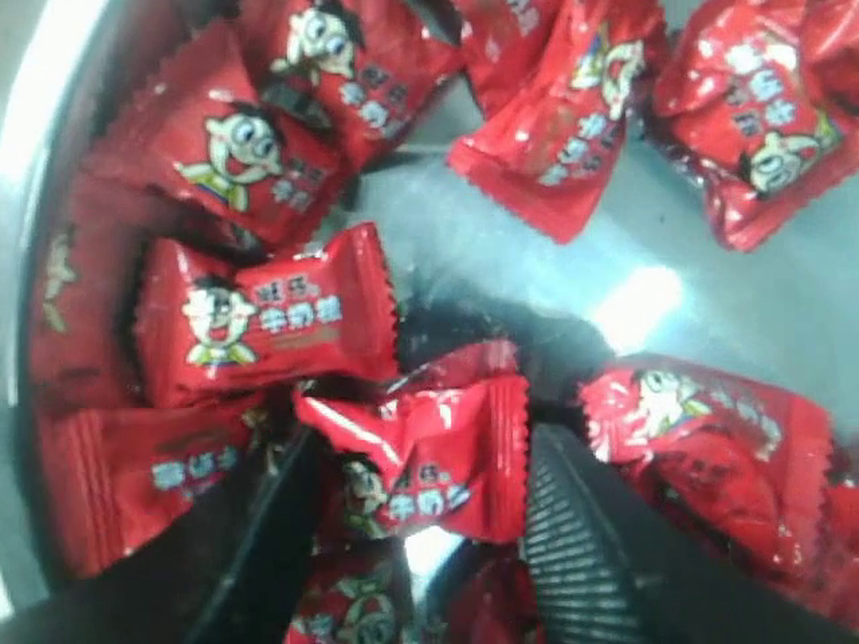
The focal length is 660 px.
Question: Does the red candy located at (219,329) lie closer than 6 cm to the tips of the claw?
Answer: yes

